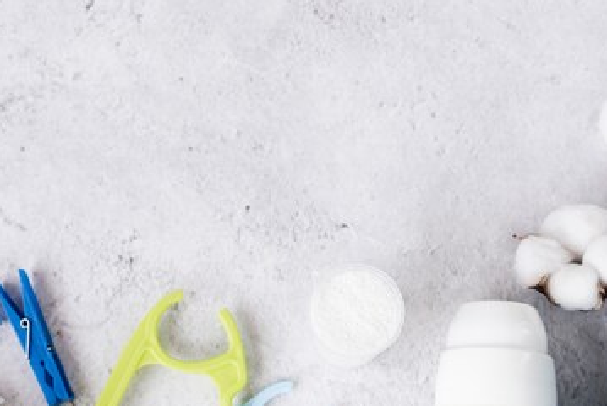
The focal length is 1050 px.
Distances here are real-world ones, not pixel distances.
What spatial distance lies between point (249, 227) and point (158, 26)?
17cm

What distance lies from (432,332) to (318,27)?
246 mm

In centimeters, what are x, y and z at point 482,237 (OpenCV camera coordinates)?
(13, 3, 78)

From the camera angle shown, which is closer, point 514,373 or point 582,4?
point 514,373

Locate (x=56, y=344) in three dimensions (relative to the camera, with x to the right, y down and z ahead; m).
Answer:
(-0.19, 0.11, 0.79)

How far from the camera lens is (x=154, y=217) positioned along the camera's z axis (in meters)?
0.80

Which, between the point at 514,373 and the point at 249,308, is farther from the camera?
the point at 249,308

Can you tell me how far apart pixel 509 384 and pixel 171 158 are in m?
0.31

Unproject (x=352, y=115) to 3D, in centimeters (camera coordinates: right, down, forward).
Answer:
(4, -7, 80)

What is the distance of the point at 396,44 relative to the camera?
2.62 ft

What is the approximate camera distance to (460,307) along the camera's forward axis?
2.45 feet

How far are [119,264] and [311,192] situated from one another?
157 mm

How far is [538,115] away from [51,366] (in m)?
0.41

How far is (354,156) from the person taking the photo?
791 mm

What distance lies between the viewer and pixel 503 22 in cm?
79

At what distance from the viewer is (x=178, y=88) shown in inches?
31.8

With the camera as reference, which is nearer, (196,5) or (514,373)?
(514,373)

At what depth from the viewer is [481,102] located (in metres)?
0.79

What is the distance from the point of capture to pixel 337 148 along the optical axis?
0.79 m

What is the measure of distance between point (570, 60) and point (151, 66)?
32cm

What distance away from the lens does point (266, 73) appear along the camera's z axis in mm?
804
